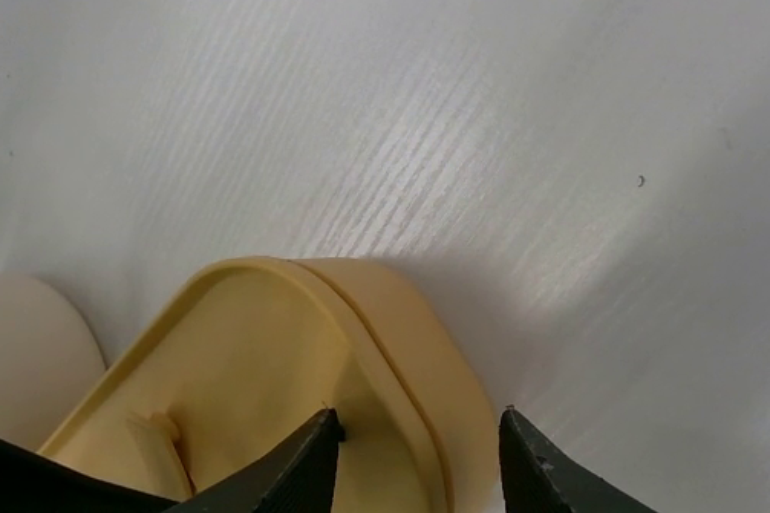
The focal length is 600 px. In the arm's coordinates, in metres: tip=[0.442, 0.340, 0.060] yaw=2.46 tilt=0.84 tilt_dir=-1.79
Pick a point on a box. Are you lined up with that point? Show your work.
Box: pixel (401, 333)
Spot straight below the gripper: (416, 418)
Gap right in the picture: about -0.006 m
Gap up in the picture: about 0.021 m
Picture right, in the arm's axes = (cos(yaw), sin(yaw)) = (cos(2.46), sin(2.46)) = (-0.777, 0.630)
Picture up, in the arm's axes = (-sin(yaw), cos(yaw)) = (-0.630, -0.777)
Move = gap right * picture right + gap up * picture up = -0.006 * (-0.777, 0.630) + 0.021 * (-0.630, -0.777) = (-0.009, -0.020) m
New position = tip + move = (0.442, 0.340) + (-0.009, -0.020) = (0.433, 0.320) m
Length of the move = sqrt((-0.009)^2 + (-0.020)^2) = 0.022 m
Lined up (within 0.02 m)? 0.022 >= 0.02, so no
